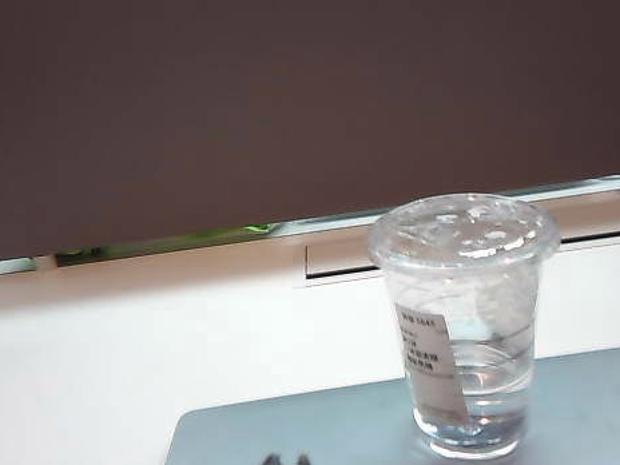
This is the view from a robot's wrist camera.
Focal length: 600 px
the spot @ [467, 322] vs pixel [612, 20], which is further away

pixel [612, 20]

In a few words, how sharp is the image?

Somewhat soft and grainy

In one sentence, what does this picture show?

A clear, lidded plastic cup with a printed label and some clear liquid inside stands on a blue-grey surface, with a white area and a large dark brown panel behind it.

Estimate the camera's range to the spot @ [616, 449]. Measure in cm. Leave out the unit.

32.0

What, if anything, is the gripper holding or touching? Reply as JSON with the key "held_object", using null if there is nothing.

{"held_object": null}

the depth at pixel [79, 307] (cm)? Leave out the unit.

65.8

